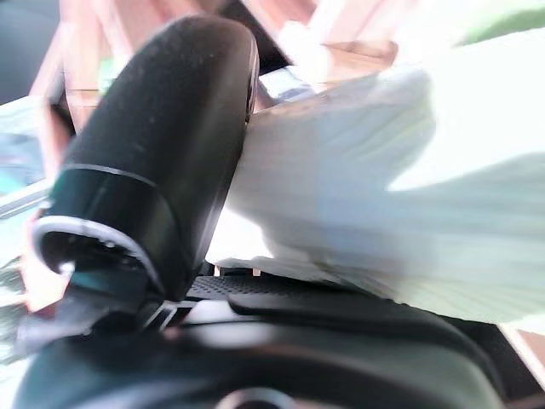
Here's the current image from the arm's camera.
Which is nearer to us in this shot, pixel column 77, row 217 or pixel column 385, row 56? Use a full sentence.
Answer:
Looking at pixel column 77, row 217 and pixel column 385, row 56, what sits nearer the lens is pixel column 77, row 217.
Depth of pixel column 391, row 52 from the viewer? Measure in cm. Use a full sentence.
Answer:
Along the camera's viewing axis, pixel column 391, row 52 is 31.5 cm out.
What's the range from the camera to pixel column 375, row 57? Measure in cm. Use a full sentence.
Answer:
From the lens, pixel column 375, row 57 is about 30.3 cm away.
